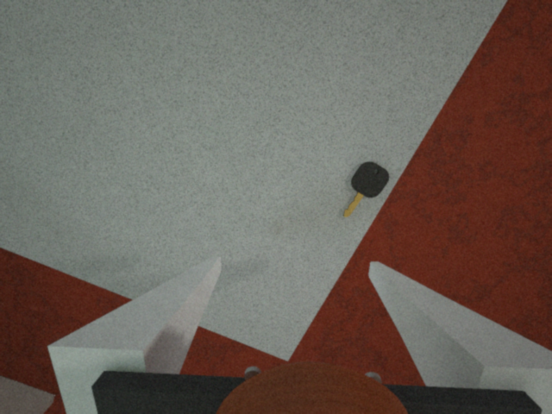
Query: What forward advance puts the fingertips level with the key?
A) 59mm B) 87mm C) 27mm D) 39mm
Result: D)
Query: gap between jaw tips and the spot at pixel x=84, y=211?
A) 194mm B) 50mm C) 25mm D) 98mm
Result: A)
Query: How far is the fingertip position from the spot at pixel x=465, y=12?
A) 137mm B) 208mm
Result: B)
